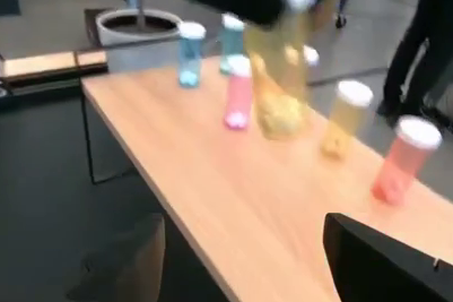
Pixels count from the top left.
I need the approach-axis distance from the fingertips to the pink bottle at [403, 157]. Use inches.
5.8 inches

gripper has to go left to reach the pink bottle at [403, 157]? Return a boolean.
false

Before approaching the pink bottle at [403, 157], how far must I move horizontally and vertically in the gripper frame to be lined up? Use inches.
5.0 inches right; 1.2 inches down

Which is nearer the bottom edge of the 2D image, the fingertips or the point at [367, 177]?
the fingertips

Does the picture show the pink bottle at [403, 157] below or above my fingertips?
above

